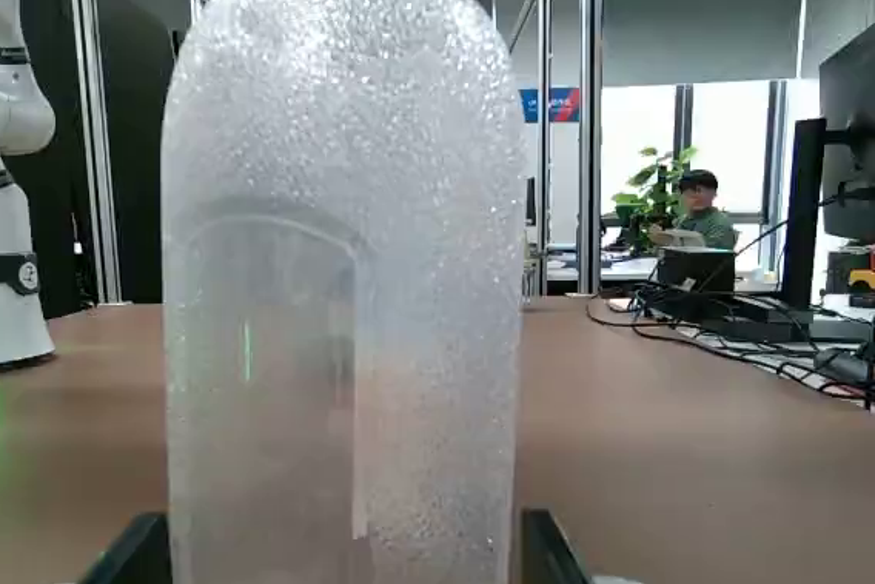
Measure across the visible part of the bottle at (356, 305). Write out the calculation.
Actual span ≈ 7.3 cm
Edge pixels: (165, 305), (519, 305)
Span in the image = 519 - 165 = 354 px
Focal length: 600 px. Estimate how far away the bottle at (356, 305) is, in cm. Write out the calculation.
Depth = focal length · actual span / span in the image = 600 · 7.3 / 354 = 12.4 cm
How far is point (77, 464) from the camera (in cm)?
45.1
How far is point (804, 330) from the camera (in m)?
0.86
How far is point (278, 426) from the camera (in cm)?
11.8
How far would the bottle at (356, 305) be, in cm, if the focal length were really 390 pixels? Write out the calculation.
Depth = focal length · actual span / span in the image = 390 · 7.3 / 354 = 8.0 cm
